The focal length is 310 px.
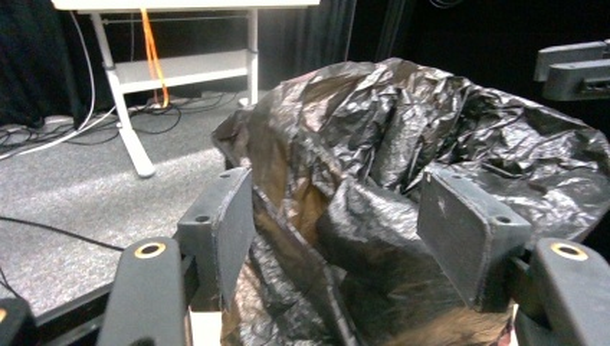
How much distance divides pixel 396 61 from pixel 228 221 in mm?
232

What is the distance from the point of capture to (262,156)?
0.196 metres

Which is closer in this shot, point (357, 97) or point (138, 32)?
point (357, 97)

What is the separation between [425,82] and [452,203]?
21.0 centimetres

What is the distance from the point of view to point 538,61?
0.818 feet

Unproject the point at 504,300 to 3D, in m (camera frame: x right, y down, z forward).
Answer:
(0.045, 0.029, 0.070)

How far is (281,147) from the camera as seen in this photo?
0.592 ft

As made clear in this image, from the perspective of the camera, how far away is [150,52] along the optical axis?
1.126m

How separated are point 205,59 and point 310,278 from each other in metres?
1.776

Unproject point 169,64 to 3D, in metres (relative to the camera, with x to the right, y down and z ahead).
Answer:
(-0.704, -0.564, 1.599)

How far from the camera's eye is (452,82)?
0.258 meters

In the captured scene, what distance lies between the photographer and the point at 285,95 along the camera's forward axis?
20.2cm

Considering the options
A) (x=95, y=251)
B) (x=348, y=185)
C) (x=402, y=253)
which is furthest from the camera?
(x=95, y=251)

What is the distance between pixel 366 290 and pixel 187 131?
1789 mm

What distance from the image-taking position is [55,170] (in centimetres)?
140.2

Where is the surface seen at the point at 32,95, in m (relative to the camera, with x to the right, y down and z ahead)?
(-1.376, -0.392, 1.559)

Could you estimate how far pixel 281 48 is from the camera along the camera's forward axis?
2.168 m

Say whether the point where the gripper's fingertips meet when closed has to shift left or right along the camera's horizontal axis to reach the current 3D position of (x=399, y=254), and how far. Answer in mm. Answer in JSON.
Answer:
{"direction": "right", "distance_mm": 29}

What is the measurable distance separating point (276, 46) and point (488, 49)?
1383mm

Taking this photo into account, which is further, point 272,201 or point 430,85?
point 430,85

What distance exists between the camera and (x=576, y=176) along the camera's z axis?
0.181m

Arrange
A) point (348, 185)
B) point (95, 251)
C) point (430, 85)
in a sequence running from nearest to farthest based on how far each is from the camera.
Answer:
point (348, 185) < point (430, 85) < point (95, 251)

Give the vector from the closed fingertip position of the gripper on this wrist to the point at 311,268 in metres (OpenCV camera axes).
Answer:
(-0.007, 0.038, 0.035)

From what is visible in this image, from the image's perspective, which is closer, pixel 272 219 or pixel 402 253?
pixel 402 253

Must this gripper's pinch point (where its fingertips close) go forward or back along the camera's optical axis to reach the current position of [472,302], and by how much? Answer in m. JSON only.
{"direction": "back", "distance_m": 0.041}

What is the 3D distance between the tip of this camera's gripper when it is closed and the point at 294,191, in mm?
61

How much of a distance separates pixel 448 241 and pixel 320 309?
0.291ft
